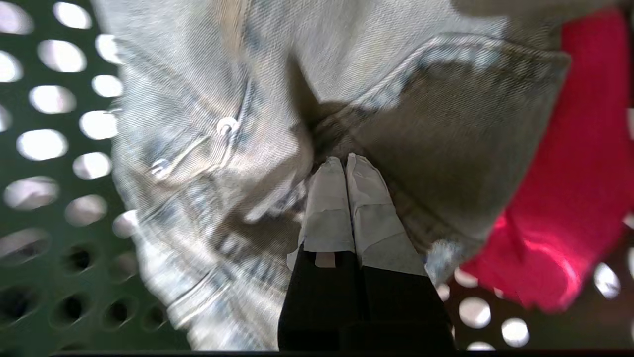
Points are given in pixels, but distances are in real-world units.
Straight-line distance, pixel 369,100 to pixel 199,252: 0.139 m.
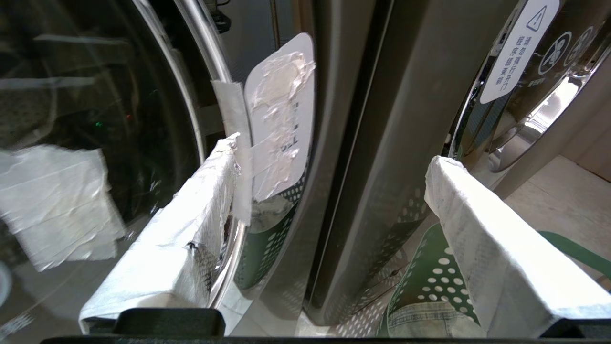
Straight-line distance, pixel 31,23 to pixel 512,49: 0.281 m.
